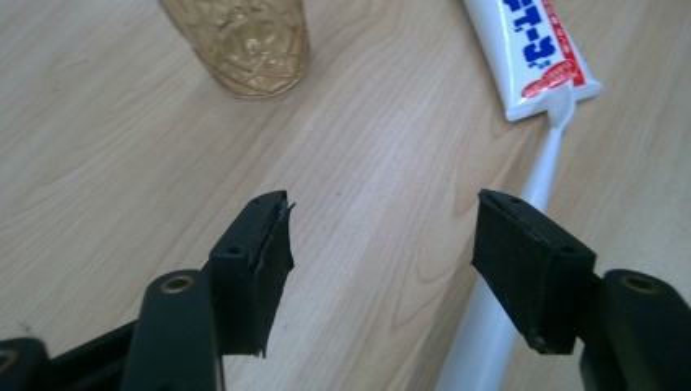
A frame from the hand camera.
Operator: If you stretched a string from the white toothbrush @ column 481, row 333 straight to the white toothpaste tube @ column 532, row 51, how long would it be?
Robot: About 16.4 centimetres
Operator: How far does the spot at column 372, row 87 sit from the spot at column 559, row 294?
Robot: About 18.8 centimetres
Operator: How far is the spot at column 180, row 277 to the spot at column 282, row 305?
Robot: About 13.0 centimetres
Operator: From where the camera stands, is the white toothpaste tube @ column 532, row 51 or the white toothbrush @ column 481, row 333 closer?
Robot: The white toothbrush
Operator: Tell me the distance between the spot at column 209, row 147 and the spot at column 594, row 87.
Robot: About 24.0 centimetres
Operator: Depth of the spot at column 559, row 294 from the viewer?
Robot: About 7.1 centimetres
